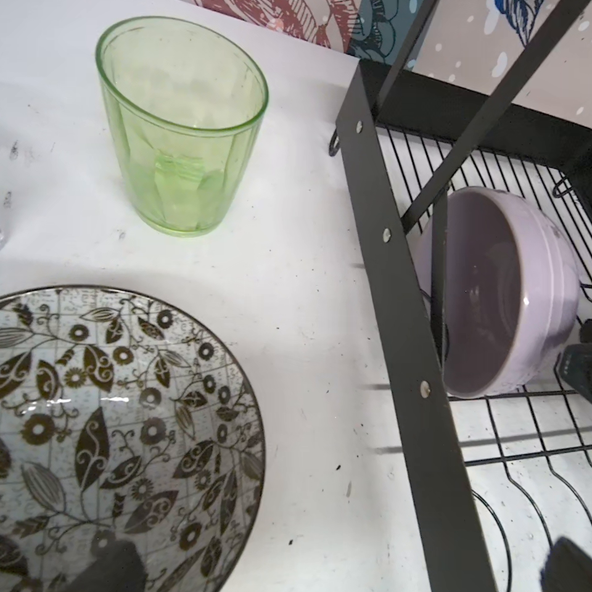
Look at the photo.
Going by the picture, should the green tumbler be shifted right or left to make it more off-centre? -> Left
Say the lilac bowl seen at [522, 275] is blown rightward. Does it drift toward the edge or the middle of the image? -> The edge
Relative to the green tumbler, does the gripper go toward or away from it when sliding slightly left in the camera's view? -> Toward
